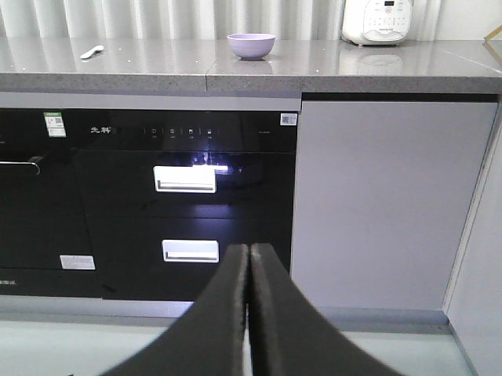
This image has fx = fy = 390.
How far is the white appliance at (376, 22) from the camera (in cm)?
122.8
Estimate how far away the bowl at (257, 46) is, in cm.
104.0
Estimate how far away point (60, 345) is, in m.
1.236
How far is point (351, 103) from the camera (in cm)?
92.7
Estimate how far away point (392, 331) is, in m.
1.272
